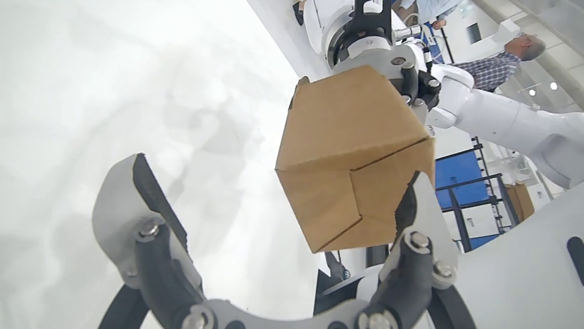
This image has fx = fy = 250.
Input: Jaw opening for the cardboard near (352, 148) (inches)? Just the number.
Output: 3.1
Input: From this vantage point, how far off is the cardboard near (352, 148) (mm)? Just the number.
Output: 123
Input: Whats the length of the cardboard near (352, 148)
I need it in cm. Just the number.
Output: 13.1
